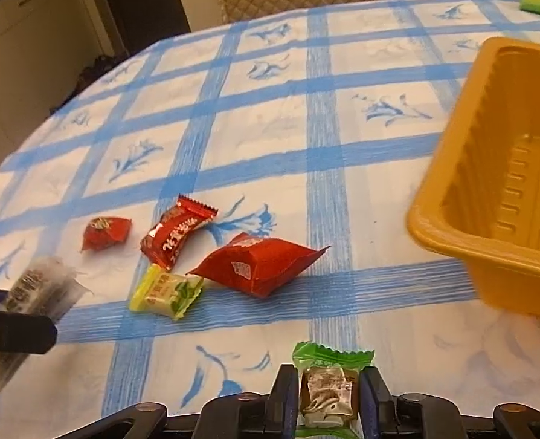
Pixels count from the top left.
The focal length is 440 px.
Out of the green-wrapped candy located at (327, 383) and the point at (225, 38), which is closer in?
The green-wrapped candy located at (327, 383).
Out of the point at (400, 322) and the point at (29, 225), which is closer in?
The point at (400, 322).
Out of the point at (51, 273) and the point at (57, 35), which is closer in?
The point at (51, 273).
